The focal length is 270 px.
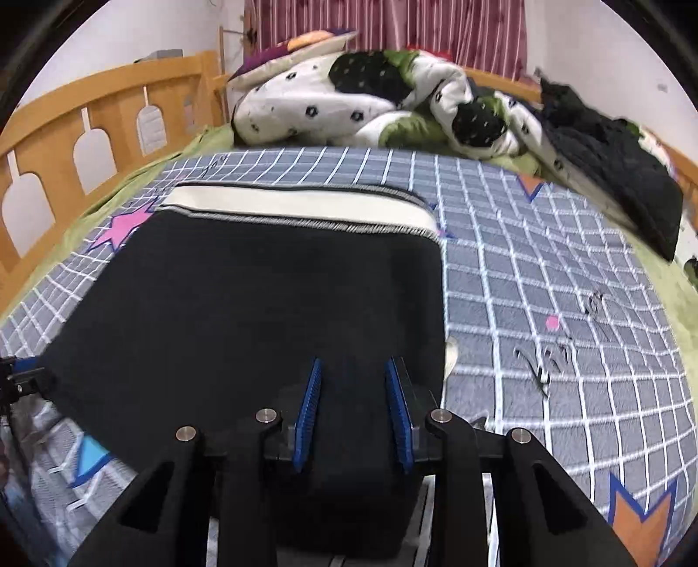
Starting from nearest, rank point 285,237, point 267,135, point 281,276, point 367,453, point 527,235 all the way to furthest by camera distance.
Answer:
point 367,453
point 281,276
point 285,237
point 527,235
point 267,135

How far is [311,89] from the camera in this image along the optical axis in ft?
1.411

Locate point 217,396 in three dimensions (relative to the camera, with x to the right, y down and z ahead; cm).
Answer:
(-7.2, 5.2, 12.2)

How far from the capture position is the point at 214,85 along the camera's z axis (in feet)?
2.346

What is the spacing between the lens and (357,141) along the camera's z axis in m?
0.488

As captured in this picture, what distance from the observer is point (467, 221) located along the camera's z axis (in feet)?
1.014

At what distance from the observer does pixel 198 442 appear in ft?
0.198

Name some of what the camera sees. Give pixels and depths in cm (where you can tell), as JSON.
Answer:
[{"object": "wooden rail", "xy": [87, 122]}, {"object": "pants", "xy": [262, 305], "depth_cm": 15.8}, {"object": "pillow", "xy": [301, 46]}]

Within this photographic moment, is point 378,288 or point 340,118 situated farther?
point 340,118

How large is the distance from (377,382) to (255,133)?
64.9 centimetres

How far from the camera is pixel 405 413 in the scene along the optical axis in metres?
0.082

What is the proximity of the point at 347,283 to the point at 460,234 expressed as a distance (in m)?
0.191

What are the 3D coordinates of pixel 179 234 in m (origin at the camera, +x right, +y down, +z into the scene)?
(-0.168, -0.061, 0.215)

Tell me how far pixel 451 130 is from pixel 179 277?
55.3cm

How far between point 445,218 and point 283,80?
1.596 feet

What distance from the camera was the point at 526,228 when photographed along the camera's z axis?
0.312m

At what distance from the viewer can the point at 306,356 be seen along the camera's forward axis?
135 millimetres

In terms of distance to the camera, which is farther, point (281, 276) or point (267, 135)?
point (267, 135)
